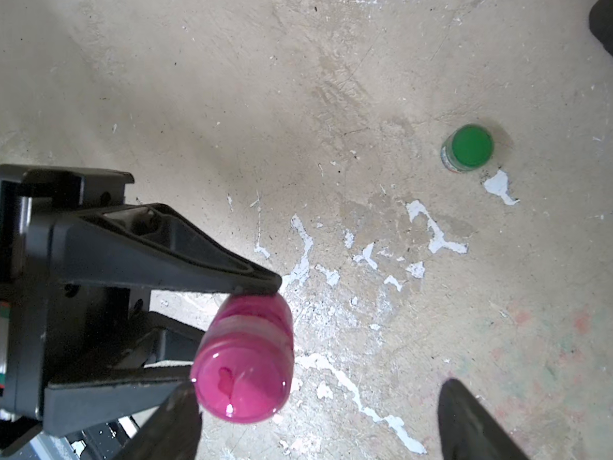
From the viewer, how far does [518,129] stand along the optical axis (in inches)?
11.56

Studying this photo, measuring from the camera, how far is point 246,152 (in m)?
0.32

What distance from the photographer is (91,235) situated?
0.12m

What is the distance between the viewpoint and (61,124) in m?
0.35

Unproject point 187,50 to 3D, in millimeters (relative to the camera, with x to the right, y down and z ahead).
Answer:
(-116, -163, 331)

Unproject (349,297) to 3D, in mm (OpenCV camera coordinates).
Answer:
(39, 55, 313)

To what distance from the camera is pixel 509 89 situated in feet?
0.96

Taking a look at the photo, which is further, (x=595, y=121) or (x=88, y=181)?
(x=595, y=121)

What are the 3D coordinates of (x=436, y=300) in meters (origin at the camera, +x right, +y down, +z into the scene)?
(0.113, 0.056, 0.304)

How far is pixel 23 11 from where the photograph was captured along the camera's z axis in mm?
354

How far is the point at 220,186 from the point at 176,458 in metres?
0.26

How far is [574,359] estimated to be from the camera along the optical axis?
0.951 feet

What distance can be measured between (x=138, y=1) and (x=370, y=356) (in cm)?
38.7

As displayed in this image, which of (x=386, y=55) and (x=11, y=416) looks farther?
(x=386, y=55)

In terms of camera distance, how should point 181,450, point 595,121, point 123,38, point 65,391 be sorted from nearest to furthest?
point 181,450 → point 65,391 → point 595,121 → point 123,38

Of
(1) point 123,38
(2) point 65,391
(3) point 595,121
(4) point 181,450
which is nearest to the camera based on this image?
(4) point 181,450

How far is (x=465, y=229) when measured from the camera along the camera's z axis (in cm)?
30.0

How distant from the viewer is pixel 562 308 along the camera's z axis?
0.954 ft

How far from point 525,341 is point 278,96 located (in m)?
0.29

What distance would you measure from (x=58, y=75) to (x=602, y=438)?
1.904 ft

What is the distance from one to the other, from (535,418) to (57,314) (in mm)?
345

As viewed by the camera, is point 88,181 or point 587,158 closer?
point 88,181

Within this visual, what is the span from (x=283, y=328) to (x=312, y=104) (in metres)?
0.24
